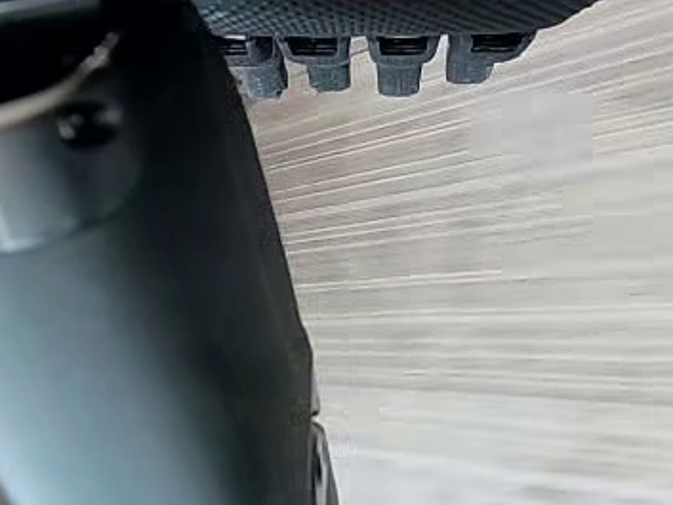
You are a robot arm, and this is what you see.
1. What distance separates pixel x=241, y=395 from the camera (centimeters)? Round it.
around 6 cm
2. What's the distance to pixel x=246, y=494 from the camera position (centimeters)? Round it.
around 7 cm
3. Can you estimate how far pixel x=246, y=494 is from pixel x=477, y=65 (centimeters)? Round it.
around 9 cm
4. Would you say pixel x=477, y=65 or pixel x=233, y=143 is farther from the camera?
pixel x=477, y=65
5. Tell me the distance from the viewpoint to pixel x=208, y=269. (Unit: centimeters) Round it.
around 6 cm
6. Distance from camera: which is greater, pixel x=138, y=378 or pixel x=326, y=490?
pixel x=326, y=490
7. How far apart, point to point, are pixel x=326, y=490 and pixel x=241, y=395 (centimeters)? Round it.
around 3 cm
